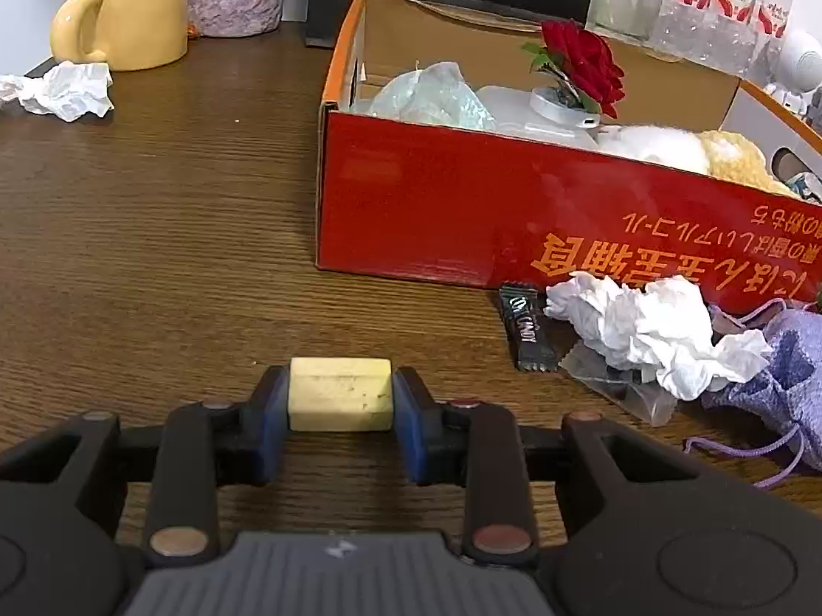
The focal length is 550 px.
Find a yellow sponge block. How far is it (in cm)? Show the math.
Location: (335, 395)
Opposite edges: (340, 358), (340, 431)
Size in the image = 431 − 358 = 73 px
Physical size ≈ 2.0 cm
Distance from the camera = focal length × physical size / size in the image = 550 × 2.0 / 73 = 15.1 cm
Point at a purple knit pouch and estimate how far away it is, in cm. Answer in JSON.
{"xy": [789, 404], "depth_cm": 13.1}
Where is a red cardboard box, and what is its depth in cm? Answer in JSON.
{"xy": [446, 205], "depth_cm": 19.3}
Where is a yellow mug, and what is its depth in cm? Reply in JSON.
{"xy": [122, 18], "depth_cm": 37.1}
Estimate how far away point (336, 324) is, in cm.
19.9
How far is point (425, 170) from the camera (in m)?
0.185
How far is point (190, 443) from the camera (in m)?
0.085
